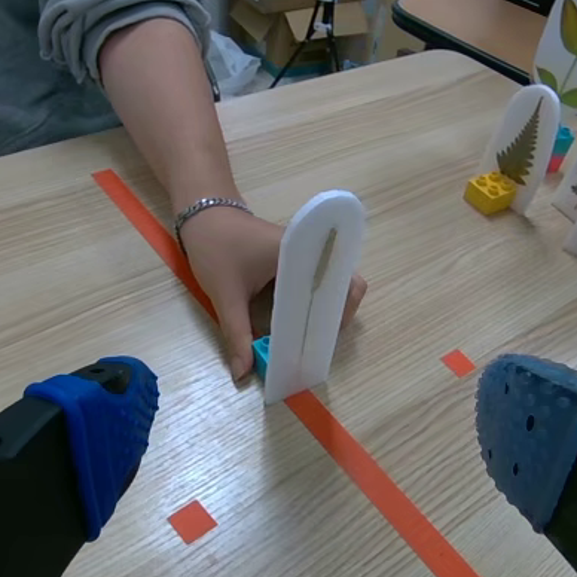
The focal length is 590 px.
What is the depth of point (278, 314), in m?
0.318
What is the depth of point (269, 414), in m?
0.373
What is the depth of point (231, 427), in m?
0.363
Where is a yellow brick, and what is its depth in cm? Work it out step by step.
Position in the image: (492, 191)
Endpoints: (475, 177), (506, 208)
Size in the image = √((506 − 475)² + (208 − 177)²) = 44 px
Physical size ≈ 4.0 cm
Distance from the camera = focal length × physical size ÷ size in the image = 590 × 4.0 ÷ 44 = 53.6 cm
